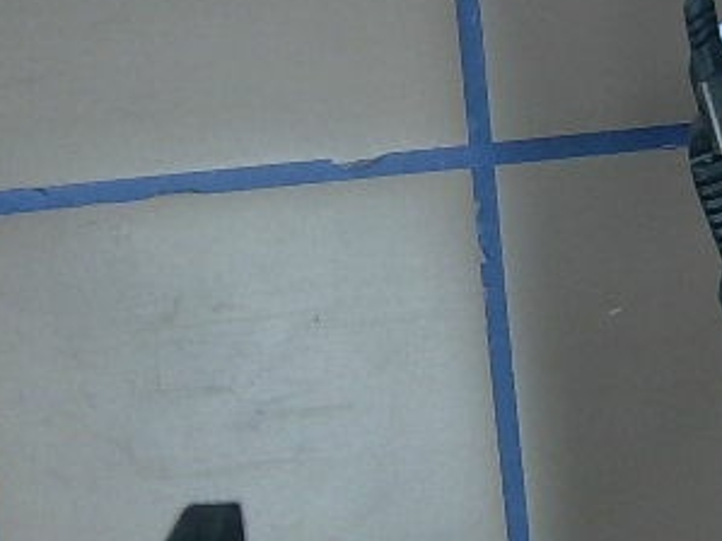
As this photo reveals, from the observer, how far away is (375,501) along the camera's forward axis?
20.09 inches

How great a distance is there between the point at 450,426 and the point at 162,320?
0.439ft

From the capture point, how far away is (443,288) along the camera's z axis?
490mm

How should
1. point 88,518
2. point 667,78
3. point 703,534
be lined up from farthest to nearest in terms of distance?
point 88,518 → point 703,534 → point 667,78

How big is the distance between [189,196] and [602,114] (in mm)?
180

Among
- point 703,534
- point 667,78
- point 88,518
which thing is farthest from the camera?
point 88,518

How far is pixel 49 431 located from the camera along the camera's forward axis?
522mm

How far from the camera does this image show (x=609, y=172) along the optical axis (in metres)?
0.472

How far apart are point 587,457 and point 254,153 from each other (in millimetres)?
197

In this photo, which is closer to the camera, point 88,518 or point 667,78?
point 667,78

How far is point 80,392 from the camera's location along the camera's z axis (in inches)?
20.36

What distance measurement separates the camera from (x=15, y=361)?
0.518 metres

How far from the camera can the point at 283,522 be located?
1.697 feet

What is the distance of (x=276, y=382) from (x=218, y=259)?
0.060 m

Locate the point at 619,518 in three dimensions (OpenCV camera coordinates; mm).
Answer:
(115, 111, 499)

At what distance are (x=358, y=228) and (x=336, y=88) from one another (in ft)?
0.197

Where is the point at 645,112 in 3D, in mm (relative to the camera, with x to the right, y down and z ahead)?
(120, -67, 466)

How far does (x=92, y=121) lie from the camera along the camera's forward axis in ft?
1.623

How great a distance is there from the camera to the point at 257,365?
19.90 inches

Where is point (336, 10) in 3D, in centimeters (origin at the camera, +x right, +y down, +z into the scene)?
(-1.0, -10.8, 47.4)

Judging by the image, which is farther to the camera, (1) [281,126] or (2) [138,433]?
(2) [138,433]

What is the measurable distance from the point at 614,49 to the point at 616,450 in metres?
0.175
